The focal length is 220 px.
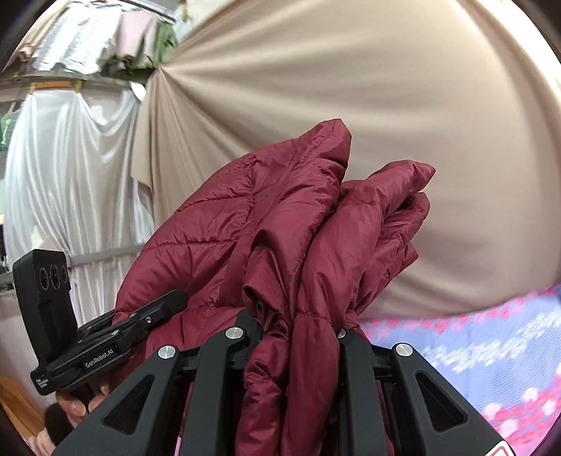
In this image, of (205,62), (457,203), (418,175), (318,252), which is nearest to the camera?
(318,252)

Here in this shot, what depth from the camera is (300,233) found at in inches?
3.53

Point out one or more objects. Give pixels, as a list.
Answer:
- floral bedsheet (477, 353)

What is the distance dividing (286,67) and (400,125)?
27.2 centimetres

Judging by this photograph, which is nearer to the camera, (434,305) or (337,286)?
(337,286)

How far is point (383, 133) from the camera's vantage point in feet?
1.207

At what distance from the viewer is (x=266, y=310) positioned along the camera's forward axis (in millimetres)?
80

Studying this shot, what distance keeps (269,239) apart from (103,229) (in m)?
0.781

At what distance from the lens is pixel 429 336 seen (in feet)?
1.233

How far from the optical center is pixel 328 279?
0.075 metres

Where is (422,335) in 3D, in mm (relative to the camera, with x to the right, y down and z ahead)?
(336, 249, 389)

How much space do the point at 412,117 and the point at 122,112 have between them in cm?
100.9

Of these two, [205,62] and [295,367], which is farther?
[205,62]

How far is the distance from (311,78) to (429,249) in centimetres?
45.7

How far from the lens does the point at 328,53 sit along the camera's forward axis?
34.2 centimetres

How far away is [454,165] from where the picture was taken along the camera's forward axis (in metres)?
0.330

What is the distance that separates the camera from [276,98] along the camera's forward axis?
0.425 meters

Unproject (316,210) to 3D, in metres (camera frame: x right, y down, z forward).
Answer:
(0.016, -0.007, 0.094)
